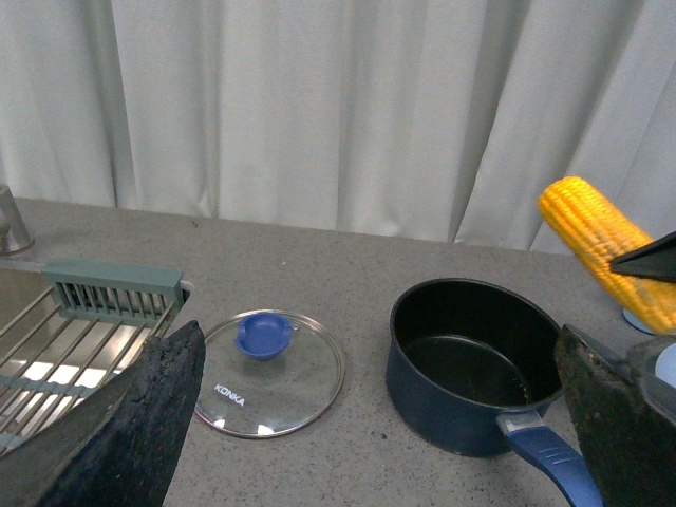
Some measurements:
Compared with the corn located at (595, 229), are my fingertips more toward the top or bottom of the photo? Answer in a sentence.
The fingertips are nearer the bottom of the photo than the corn located at (595, 229).

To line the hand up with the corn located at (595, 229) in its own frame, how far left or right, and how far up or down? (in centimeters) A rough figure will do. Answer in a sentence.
The gripper should go 16 centimeters to the right and 6 centimeters down.

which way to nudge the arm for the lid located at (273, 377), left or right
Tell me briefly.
From what I can see, left.

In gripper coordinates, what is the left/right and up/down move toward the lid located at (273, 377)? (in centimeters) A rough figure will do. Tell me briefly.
Shift 8 centimeters to the left and 27 centimeters down.

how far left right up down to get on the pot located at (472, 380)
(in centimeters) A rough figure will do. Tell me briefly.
That's 14 centimeters to the right and 27 centimeters down.

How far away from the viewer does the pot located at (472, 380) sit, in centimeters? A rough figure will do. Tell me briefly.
The pot located at (472, 380) sits about 46 centimeters away.

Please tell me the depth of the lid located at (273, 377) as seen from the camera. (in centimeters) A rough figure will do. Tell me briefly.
45 centimeters.

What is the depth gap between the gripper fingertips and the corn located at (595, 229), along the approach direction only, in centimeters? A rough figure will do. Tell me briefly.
I'd say 18 centimeters.

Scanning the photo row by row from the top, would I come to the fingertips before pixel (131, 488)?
Yes.

